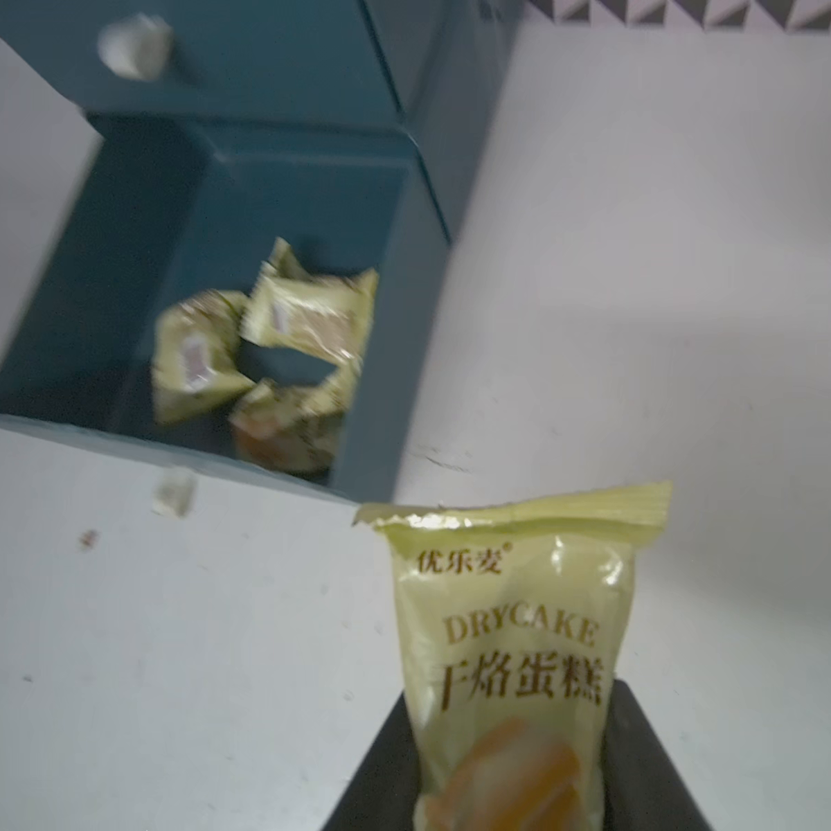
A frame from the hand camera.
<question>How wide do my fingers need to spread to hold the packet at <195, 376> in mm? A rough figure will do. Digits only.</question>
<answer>42</answer>
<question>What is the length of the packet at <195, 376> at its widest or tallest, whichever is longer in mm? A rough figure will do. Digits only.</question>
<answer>64</answer>
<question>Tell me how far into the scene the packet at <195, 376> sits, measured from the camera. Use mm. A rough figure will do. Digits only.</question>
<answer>233</answer>
